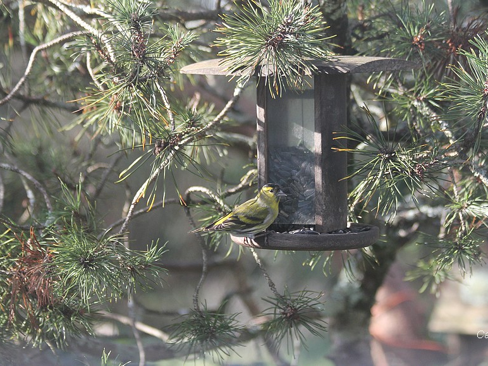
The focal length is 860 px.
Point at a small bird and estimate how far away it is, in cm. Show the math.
Location: (250, 213)
Edges: (190, 231), (285, 195)
Size in pixels = √((285 - 190)² + (231 - 195)²) = 102 px
Actual size ≈ 12.4 cm
Distance = focal length · actual size / size in pixels = 860 · 12.4 / 102 = 104.5 cm
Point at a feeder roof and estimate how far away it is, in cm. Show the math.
Location: (321, 65)
Edges: (181, 71), (416, 65)
Size in pixels = √((416 - 181)² + (71 - 65)²) = 235 px
Actual size ≈ 26.5 cm
Distance = focal length · actual size / size in pixels = 860 · 26.5 / 235 = 97.0 cm
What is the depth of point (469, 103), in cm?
97.9
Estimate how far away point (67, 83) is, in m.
1.331
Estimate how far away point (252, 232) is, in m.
1.034
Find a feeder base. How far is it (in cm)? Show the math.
Location: (314, 239)
Edges: (234, 242), (377, 236)
Size in pixels = √((377 - 234)² + (242 - 236)²) = 143 px
Actual size ≈ 16.6 cm
Distance = focal length · actual size / size in pixels = 860 · 16.6 / 143 = 99.8 cm
